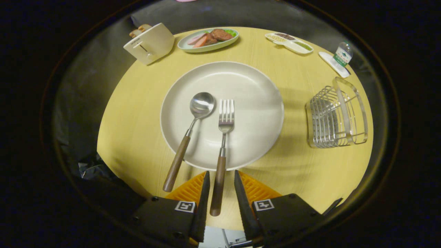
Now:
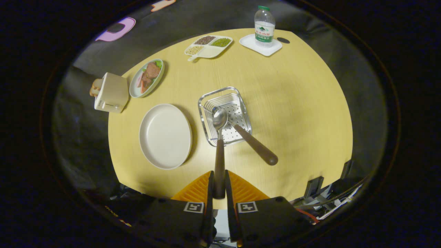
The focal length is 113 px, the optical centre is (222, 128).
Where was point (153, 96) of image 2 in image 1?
[212, 56]
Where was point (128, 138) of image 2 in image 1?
[140, 96]
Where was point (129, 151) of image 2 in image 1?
[132, 113]
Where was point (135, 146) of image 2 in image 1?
[145, 109]
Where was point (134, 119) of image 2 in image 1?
[165, 75]
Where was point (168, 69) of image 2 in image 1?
[240, 40]
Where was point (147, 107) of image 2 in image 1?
[196, 65]
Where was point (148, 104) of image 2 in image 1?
[200, 61]
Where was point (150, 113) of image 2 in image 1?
[203, 69]
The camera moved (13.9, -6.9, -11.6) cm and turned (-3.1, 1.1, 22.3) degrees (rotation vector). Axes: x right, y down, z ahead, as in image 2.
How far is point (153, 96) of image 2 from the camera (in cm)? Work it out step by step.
In image 1: (212, 56)
Lens distortion: too large to triangulate
Estimated depth ≈ 35.0 cm
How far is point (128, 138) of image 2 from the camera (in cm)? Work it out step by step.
In image 1: (140, 96)
Lens distortion: too large to triangulate
Estimated depth ≈ 35.9 cm
